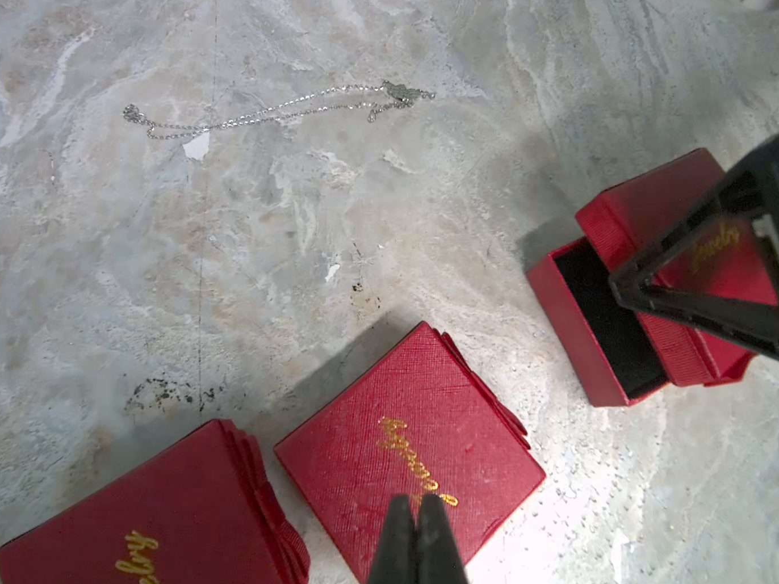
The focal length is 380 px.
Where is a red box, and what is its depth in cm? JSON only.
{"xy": [417, 431], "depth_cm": 16.7}
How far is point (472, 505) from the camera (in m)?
0.161
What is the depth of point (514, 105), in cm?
26.9
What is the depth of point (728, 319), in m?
0.136
